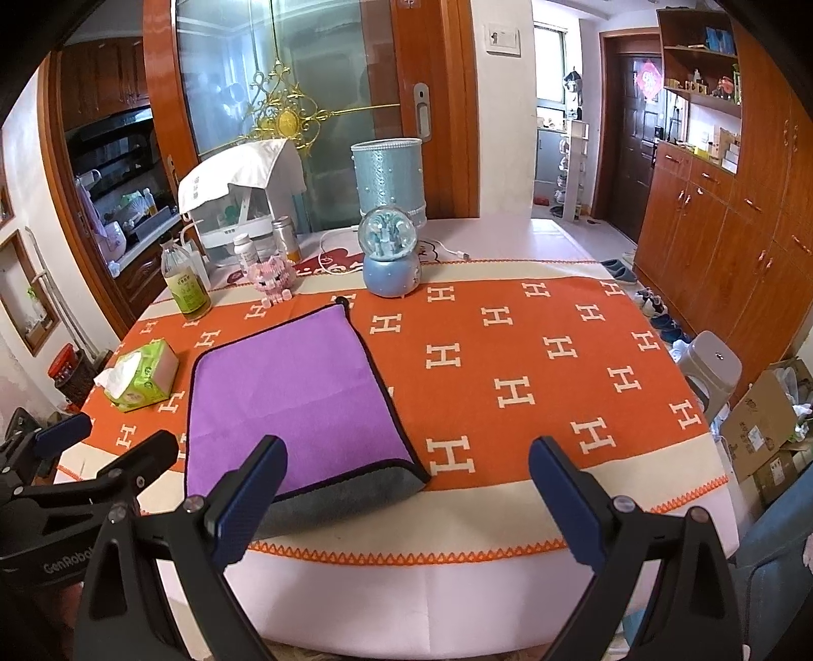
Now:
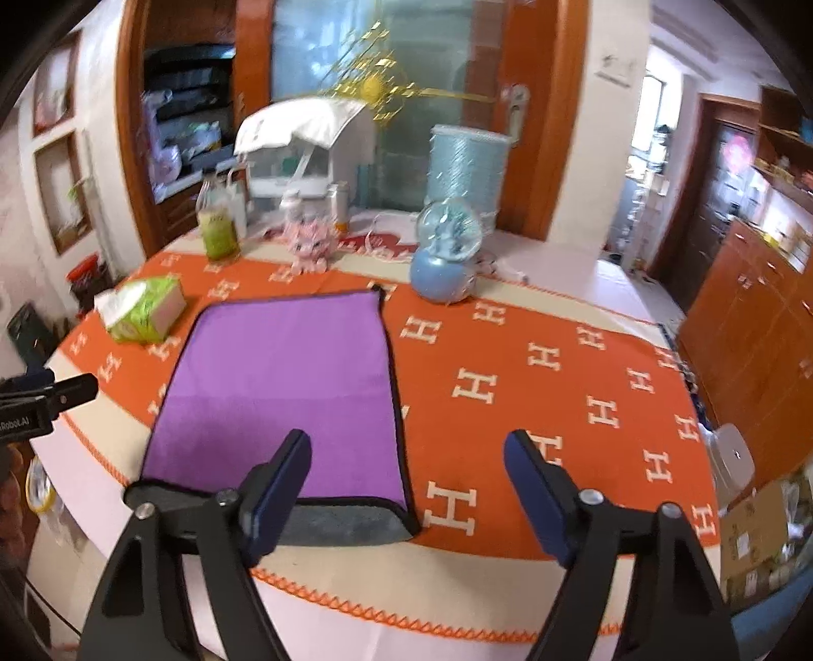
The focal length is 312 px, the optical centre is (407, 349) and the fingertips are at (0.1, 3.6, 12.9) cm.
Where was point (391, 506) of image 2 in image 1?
[401, 463]
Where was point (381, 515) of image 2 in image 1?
[395, 473]
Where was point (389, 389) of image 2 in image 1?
[373, 377]
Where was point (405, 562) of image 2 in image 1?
[426, 508]
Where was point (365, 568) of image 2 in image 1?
[394, 522]
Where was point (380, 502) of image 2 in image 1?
[391, 463]
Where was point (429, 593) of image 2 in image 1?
[454, 528]
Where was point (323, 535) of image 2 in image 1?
[351, 503]
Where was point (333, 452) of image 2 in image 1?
[340, 437]
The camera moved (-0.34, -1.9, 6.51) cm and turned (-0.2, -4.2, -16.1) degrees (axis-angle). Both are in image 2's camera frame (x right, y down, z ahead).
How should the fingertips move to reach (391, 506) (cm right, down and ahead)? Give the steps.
Same point in image 1: (401, 463)
Lens distortion: too large to triangulate
Depth: about 22.9 cm
Right of the camera: about -1.3 cm
Down from the camera: about 12.7 cm
From the fingertips = (right, down, depth) - fingertips = (-1.3, 12.7, 22.9) - (0.1, 3.6, 12.9) = (-1.4, 9.1, 10.0) cm
If I closed now, would that point be between the fingertips? no
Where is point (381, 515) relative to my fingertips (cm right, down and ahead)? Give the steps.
Same point in image 1: (395, 473)
Lens distortion: too large to triangulate
Depth: about 22.3 cm
Right of the camera: about -2.1 cm
Down from the camera: about 13.2 cm
From the fingertips = (right, down, depth) - fingertips = (-2.1, 13.2, 22.3) - (0.1, 3.6, 12.9) = (-2.2, 9.6, 9.4) cm
If I closed now, would that point be between the fingertips? no
